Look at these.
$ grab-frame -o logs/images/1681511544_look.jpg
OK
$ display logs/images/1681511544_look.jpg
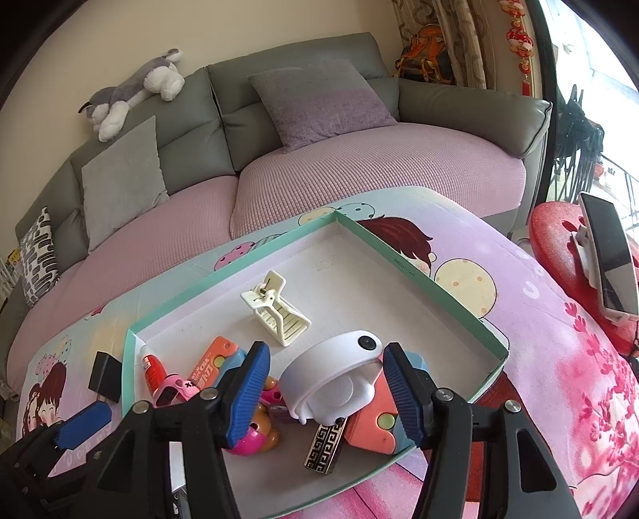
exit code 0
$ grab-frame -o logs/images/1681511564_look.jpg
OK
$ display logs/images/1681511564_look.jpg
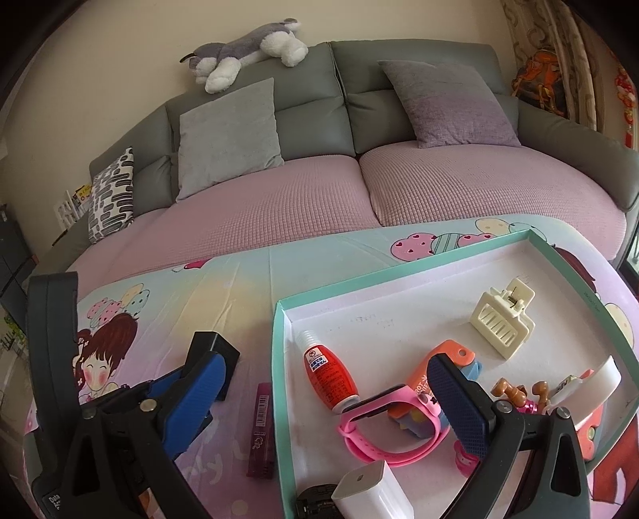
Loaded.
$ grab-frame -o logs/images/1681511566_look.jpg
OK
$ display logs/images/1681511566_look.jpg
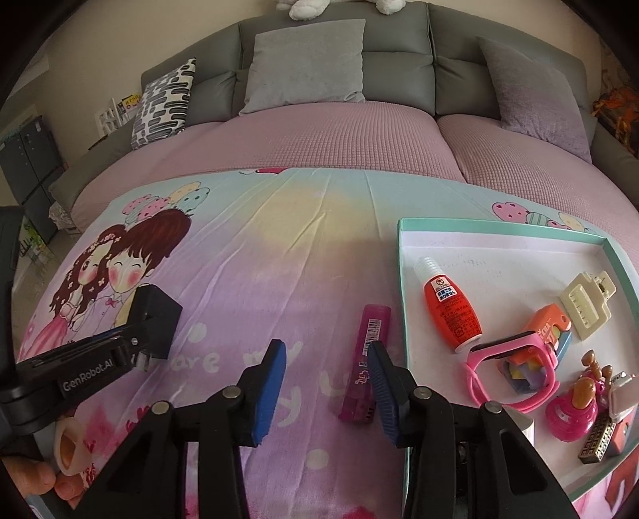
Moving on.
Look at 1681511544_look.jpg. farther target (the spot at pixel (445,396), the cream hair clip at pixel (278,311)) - the cream hair clip at pixel (278,311)
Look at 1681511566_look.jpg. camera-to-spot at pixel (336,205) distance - 24.9 cm
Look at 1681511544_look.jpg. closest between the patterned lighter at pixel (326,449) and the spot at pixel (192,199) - the patterned lighter at pixel (326,449)
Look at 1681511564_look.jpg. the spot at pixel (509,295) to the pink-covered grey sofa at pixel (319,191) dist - 41.2 cm
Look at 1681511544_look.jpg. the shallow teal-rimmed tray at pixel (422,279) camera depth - 18.6 cm
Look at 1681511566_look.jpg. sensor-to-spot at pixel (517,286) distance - 16.2 cm
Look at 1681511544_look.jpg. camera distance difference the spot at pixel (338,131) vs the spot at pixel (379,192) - 31.1 cm
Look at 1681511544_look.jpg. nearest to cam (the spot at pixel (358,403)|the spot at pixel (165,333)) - the spot at pixel (358,403)
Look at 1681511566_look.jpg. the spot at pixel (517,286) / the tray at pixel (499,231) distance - 5.1 cm
